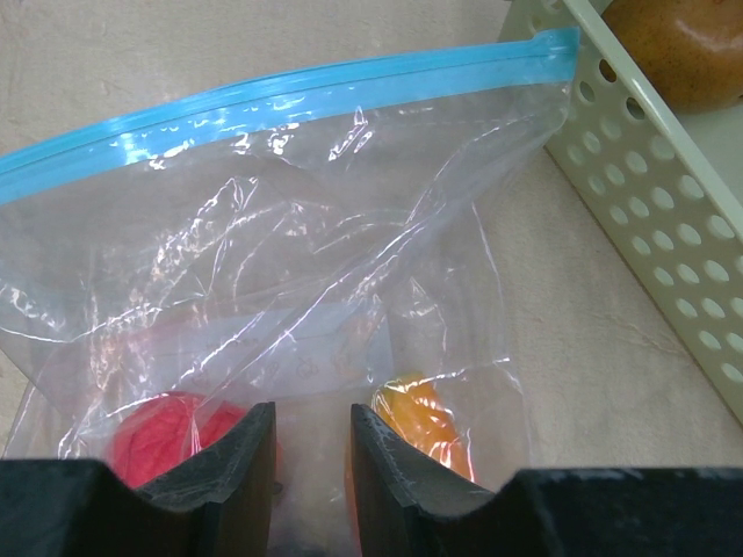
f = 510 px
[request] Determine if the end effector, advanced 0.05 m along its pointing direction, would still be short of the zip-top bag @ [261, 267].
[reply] yes
